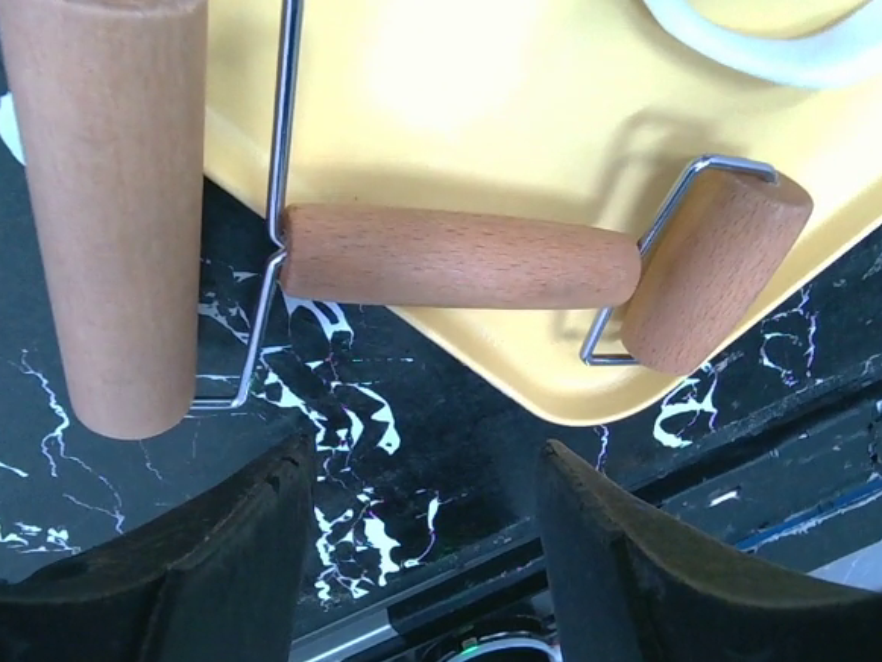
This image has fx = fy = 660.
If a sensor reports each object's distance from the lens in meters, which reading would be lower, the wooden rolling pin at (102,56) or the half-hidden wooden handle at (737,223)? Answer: the wooden rolling pin
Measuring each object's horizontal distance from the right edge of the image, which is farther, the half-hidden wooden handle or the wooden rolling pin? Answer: the wooden rolling pin
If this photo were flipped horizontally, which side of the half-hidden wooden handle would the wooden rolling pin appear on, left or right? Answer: right
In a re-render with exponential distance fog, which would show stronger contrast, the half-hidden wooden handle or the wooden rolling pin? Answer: the wooden rolling pin
